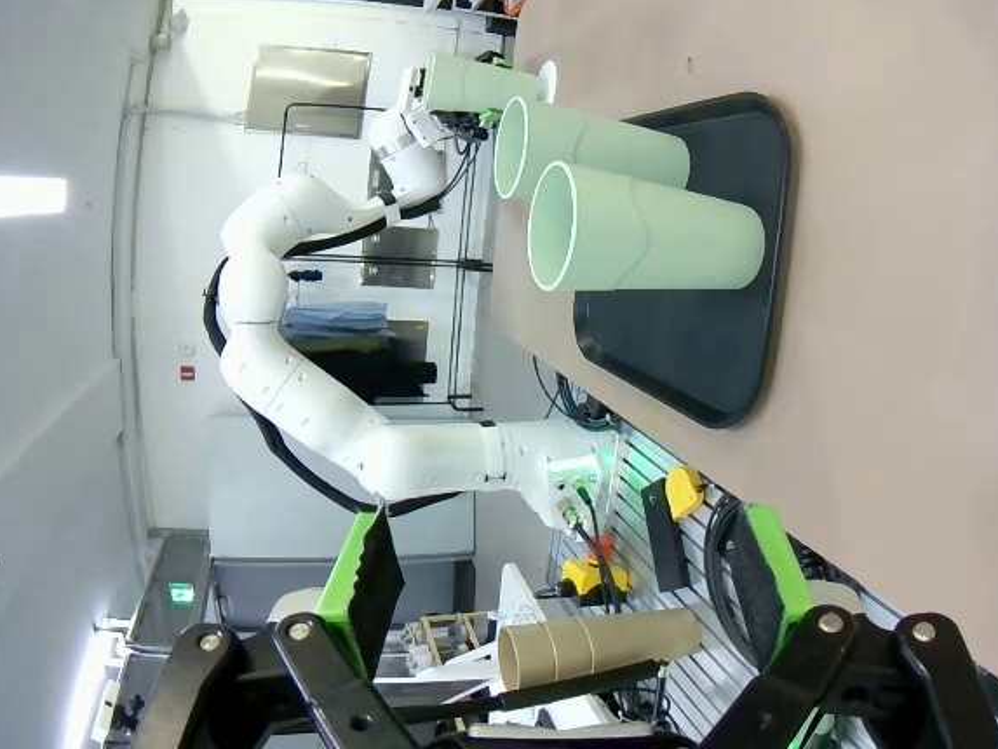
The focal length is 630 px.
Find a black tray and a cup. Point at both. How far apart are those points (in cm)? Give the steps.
Black tray: pixel (690, 347), depth ≈ 53.6 cm
Cup: pixel (539, 134), depth ≈ 47.1 cm
Offset across the image ≈ 20.9 cm
Depth offset = 53.6 − 47.1 = 6.5 cm
Total distance = √(offset across the image² + depth offset²) = √(20.9² + 6.5²) = 21.9 cm
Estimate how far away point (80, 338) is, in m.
2.910
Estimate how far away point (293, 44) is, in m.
3.698
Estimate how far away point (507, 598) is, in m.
1.256
